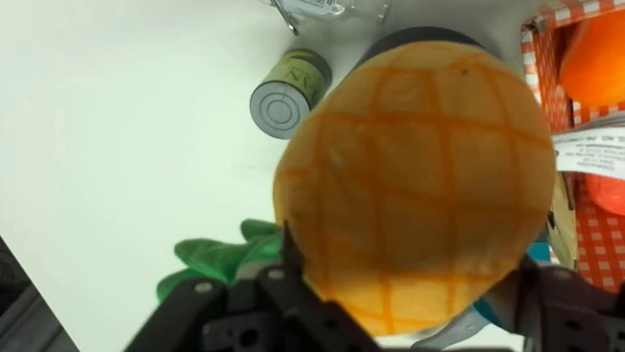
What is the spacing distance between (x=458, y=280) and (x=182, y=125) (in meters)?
0.336

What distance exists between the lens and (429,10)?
0.309m

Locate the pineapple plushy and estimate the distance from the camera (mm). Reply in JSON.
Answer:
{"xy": [416, 172], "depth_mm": 124}

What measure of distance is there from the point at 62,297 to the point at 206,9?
51.2cm

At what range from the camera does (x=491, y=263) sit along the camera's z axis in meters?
0.128

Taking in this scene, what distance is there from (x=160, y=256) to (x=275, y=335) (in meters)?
0.458

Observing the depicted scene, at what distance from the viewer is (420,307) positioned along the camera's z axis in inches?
5.21

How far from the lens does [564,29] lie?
270 mm

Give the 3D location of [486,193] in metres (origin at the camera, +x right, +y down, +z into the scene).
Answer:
(0.046, 0.005, 0.124)

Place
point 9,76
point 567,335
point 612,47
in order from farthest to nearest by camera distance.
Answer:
point 9,76 > point 612,47 > point 567,335

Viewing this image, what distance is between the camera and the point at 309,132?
5.64 inches

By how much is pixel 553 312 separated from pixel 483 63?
0.071m

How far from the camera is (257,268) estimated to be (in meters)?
0.128

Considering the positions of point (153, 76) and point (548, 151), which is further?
point (153, 76)

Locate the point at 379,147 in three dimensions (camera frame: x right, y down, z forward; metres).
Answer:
(0.018, -0.008, 0.126)

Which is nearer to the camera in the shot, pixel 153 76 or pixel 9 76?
pixel 153 76

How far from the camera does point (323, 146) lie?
5.34 inches

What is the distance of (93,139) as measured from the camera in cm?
45.4

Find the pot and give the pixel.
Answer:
(422, 35)
